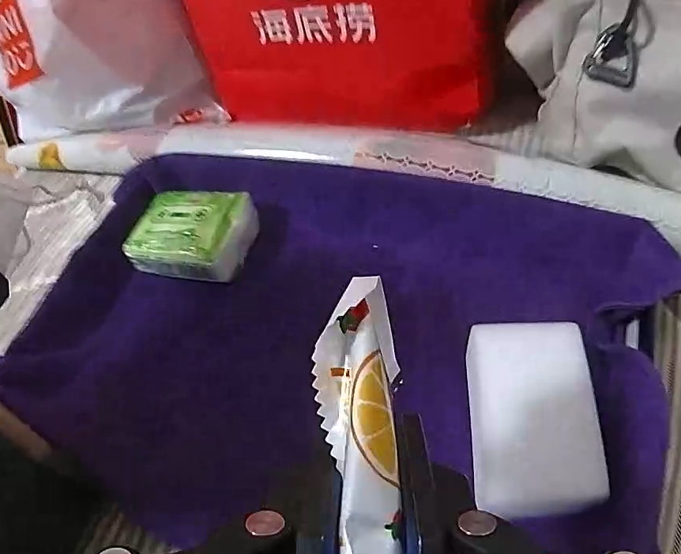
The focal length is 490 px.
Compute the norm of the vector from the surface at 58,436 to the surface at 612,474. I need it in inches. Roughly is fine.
roughly 10 inches
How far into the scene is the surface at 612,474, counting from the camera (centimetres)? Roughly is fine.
roughly 15 centimetres
